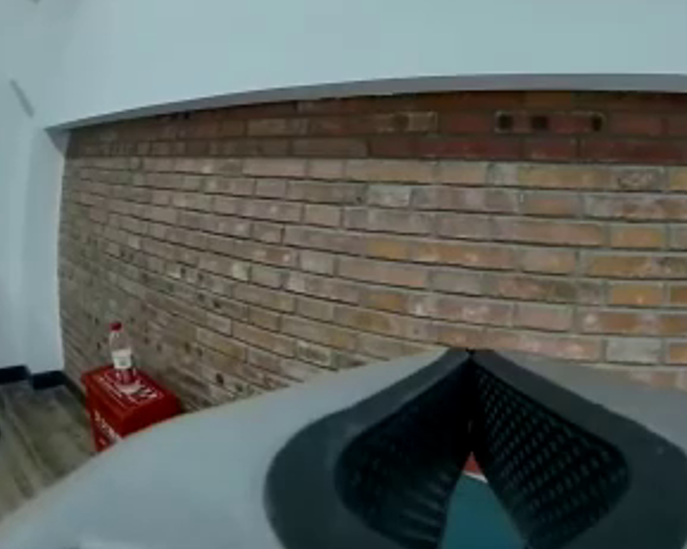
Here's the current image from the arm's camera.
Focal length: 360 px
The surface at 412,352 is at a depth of 82 cm.
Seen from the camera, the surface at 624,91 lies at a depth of 50 cm.
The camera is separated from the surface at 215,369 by 120 cm.
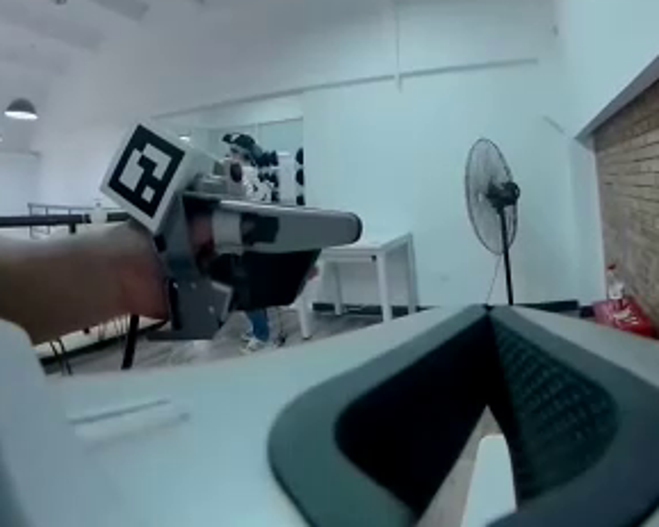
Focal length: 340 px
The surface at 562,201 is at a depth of 220 cm.
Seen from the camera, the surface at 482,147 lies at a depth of 212 cm.
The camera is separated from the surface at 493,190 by 205 cm.
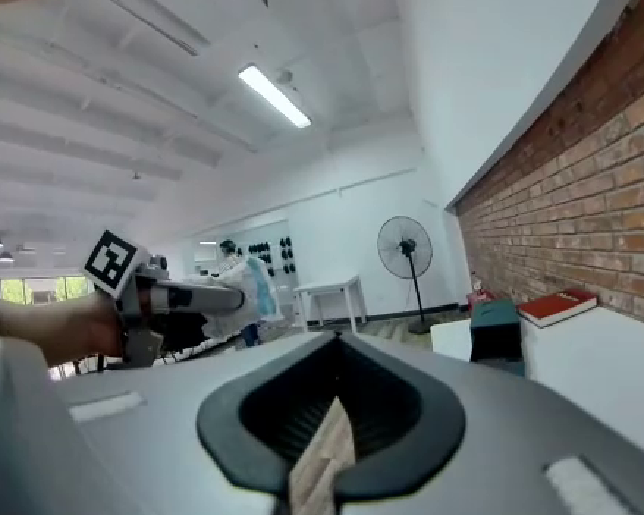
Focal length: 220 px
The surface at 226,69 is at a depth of 196 cm.
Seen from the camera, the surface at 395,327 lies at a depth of 288 cm.
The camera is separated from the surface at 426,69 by 127 cm.
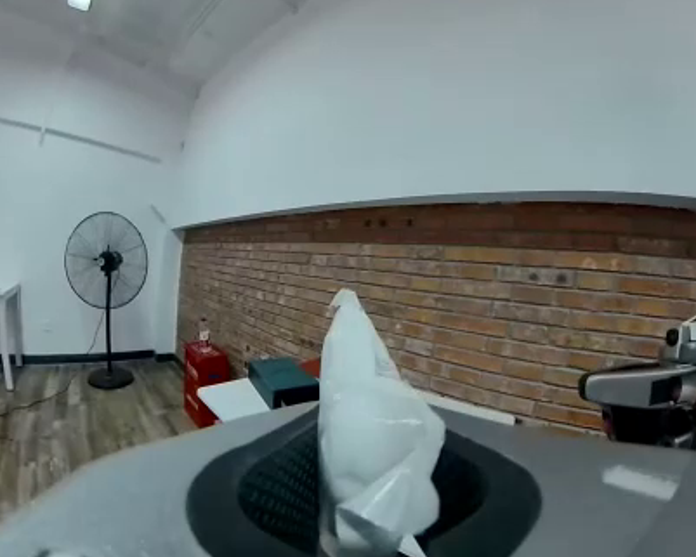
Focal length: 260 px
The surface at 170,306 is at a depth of 249 cm.
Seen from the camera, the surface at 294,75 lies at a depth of 131 cm.
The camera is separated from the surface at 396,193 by 86 cm.
